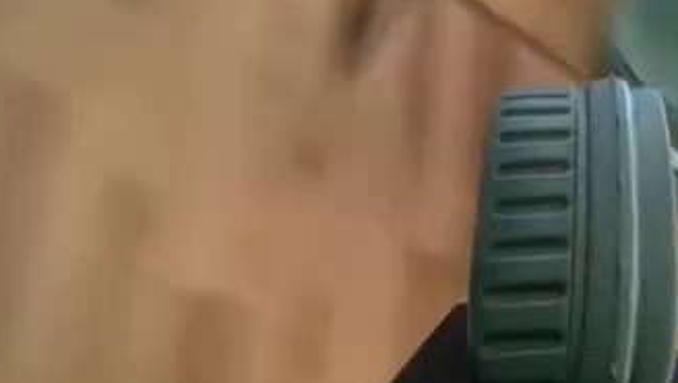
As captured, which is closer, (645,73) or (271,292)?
(645,73)

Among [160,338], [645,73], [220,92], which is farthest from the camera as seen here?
[220,92]

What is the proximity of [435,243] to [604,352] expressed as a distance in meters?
0.404

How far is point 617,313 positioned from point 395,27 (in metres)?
0.477

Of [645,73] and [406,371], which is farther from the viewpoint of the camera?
[645,73]

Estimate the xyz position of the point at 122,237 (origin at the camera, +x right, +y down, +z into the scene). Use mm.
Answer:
(-126, 28, 437)

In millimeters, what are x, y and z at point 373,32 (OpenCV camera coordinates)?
(28, -120, 519)

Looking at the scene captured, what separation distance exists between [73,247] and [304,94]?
17.6 centimetres

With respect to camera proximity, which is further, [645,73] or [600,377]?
[645,73]

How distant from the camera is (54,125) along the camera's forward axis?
1.491 feet

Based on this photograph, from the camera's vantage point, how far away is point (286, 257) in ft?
1.471

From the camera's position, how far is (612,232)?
0.072 m

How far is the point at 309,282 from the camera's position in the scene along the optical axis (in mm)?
445

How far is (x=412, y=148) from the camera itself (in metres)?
0.491

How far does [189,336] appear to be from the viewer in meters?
0.422

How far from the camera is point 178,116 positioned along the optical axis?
47.0cm

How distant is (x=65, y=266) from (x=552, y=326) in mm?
398

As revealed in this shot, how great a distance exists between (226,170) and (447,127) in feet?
0.531

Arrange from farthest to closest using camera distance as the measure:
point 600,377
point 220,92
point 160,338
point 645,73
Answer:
1. point 220,92
2. point 160,338
3. point 645,73
4. point 600,377

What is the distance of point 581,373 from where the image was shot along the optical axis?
6.8cm

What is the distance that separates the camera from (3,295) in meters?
0.414

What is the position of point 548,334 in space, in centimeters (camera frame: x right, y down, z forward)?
(2.3, 1.6, 7.1)
